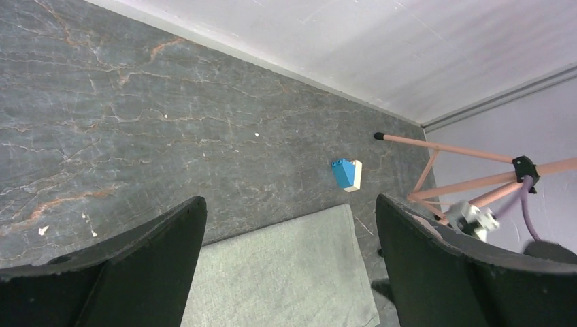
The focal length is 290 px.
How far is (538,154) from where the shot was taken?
0.754 meters

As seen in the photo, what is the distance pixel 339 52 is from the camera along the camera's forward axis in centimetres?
61.4

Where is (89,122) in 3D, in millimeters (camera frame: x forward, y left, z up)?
(375, 262, 53)

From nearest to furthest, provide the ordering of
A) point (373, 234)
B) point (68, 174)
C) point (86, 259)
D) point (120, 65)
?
1. point (86, 259)
2. point (68, 174)
3. point (120, 65)
4. point (373, 234)

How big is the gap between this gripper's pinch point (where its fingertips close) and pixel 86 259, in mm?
91

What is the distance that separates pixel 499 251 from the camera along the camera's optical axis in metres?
0.080

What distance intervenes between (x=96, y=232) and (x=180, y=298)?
0.303 metres

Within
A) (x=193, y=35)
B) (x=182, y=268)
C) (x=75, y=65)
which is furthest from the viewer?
(x=193, y=35)

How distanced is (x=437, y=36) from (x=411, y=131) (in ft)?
1.178

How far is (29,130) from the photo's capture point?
0.335m

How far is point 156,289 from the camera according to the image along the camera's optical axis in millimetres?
94

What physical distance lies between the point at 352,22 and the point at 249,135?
0.281 metres

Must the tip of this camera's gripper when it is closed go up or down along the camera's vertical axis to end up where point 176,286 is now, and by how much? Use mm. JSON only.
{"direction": "down", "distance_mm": 27}

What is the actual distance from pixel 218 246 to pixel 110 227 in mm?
142

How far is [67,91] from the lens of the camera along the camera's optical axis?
369mm

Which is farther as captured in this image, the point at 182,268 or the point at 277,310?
the point at 277,310

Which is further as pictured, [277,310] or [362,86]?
[362,86]

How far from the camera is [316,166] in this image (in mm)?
603

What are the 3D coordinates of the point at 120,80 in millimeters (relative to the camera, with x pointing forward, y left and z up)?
(413, 244, 120)

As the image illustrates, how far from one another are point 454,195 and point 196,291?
2.591ft

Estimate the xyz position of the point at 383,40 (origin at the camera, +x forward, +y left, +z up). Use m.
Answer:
(0.591, -0.182, 0.250)

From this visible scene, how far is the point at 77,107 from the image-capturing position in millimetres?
371

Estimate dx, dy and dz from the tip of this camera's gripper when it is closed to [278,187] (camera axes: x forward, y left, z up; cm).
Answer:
(38.2, 2.4, -2.2)

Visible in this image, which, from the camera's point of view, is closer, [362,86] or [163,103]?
[163,103]

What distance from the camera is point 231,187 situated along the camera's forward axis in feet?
1.552

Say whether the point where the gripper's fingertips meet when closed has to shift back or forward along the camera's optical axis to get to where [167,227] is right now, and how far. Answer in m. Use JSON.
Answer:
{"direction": "back", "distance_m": 0.047}

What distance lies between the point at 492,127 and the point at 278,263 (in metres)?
0.751
